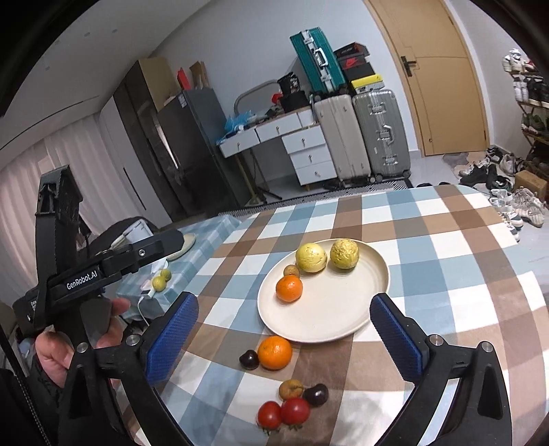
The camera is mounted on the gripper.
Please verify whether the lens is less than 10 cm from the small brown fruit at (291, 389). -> no
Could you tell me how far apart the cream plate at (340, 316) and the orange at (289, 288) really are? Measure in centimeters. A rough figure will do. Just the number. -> 8
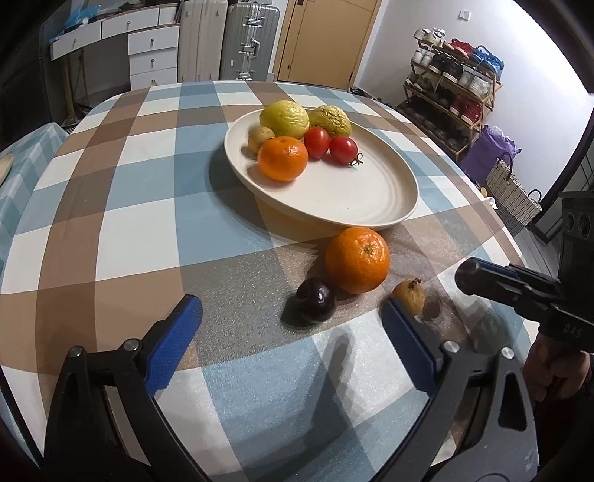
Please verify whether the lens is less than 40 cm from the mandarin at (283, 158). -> yes
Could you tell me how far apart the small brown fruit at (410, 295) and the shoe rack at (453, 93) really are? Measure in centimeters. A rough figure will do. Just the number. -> 177
